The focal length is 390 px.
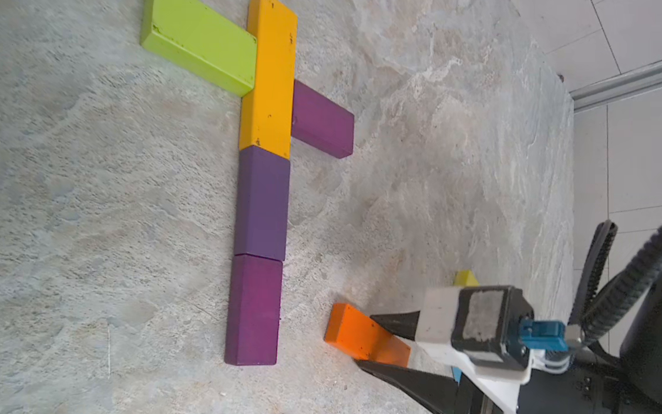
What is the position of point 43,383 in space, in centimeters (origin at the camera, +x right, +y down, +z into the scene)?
(-12.1, 6.9, 15.1)

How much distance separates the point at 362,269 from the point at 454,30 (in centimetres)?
29.5

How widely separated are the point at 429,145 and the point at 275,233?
222 mm

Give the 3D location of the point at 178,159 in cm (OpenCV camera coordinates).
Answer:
(-8.2, -2.2, 21.4)

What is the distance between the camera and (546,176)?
25.79 inches

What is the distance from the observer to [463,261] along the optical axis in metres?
0.426

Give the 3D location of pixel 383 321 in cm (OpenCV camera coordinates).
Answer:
(4.0, 8.4, 29.4)

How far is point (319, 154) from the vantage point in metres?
0.292

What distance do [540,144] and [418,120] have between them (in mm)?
346

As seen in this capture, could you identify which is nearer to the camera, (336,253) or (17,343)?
(17,343)

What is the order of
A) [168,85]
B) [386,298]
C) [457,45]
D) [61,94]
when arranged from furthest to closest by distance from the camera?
1. [457,45]
2. [386,298]
3. [168,85]
4. [61,94]

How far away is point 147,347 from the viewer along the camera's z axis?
184 millimetres

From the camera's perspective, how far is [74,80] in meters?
0.186

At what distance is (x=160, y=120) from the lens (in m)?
0.212

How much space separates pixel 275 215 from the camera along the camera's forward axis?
0.779ft

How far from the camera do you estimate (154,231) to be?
0.197 meters

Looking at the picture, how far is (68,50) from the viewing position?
0.187m

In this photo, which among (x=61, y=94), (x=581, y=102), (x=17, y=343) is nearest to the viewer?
(x=17, y=343)

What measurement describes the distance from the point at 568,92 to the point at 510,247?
415mm

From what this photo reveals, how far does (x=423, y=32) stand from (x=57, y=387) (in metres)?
0.404

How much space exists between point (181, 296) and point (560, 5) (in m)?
0.689

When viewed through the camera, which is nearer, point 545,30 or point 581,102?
point 545,30

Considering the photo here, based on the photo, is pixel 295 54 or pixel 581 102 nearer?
pixel 295 54
